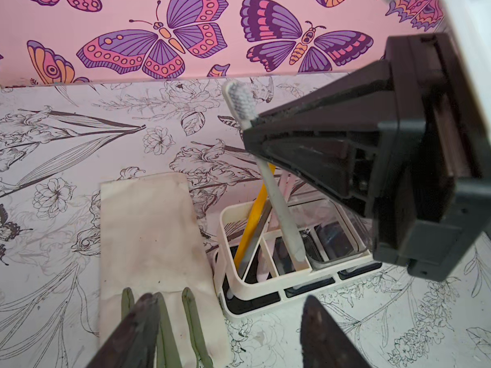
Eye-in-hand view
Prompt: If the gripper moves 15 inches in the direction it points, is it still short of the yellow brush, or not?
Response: No.

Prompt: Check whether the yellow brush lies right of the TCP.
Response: Yes.

